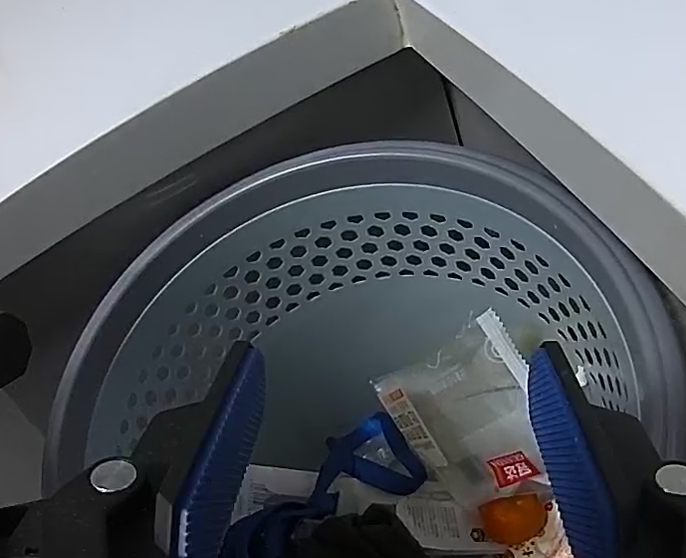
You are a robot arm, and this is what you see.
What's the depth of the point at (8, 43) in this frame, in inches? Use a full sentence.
The point at (8, 43) is at a depth of 16.1 inches.
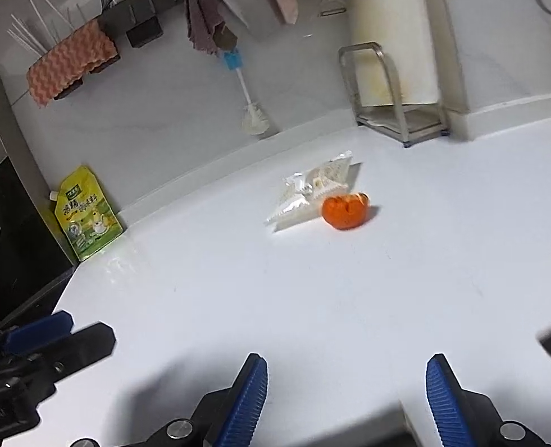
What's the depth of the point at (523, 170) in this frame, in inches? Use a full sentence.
The point at (523, 170) is at a depth of 12.7 inches.
